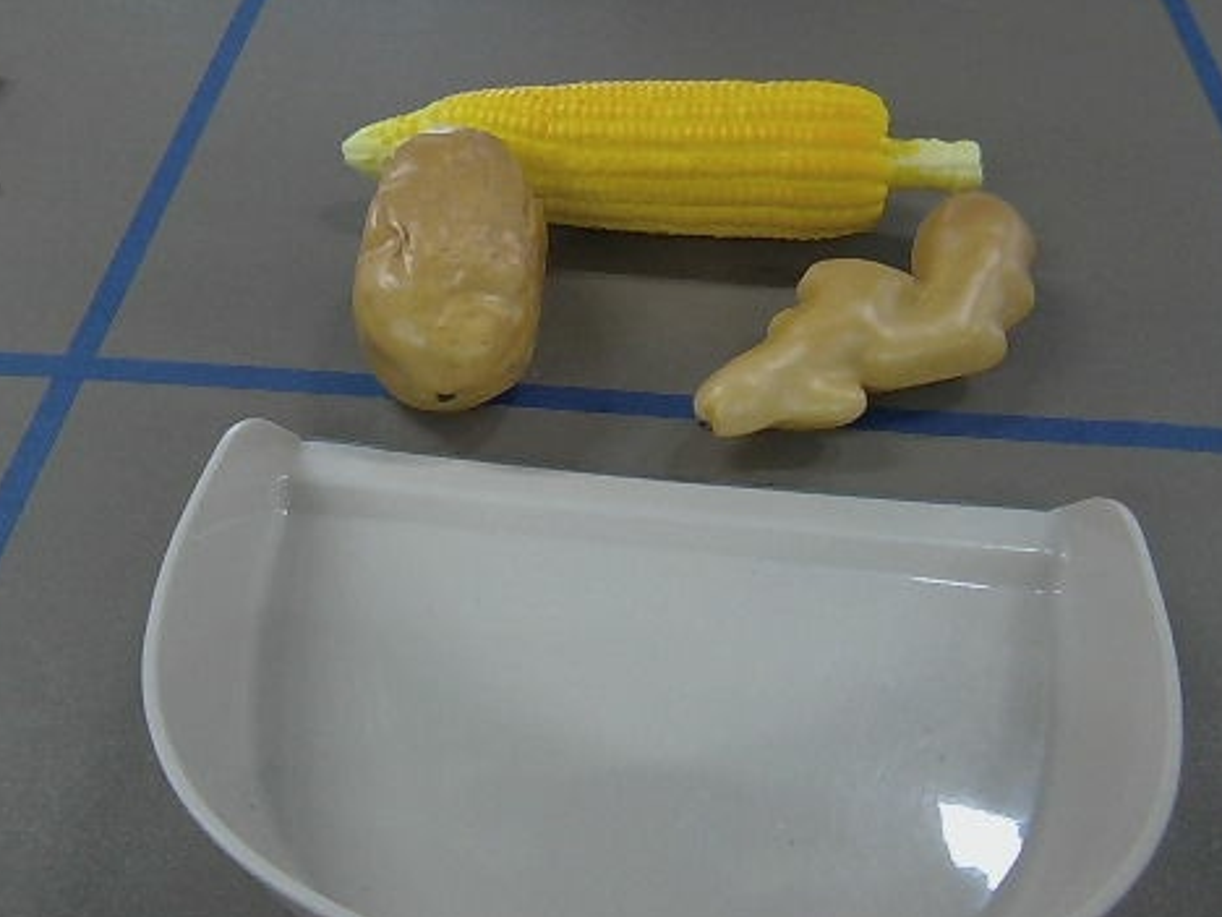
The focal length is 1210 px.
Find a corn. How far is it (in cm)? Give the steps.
Position in the image: (643, 158)
Edges: (661, 82), (661, 231)
Apparent span = 231 − 82 = 149 px
Actual span ≈ 4.7 cm
Distance = focal length × actual span / apparent span = 1210 × 4.7 / 149 = 38.2 cm
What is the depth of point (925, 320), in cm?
35.2
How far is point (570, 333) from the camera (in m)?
0.39
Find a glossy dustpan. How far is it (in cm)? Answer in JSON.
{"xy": [667, 779], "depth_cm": 28.8}
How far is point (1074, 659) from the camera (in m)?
0.30
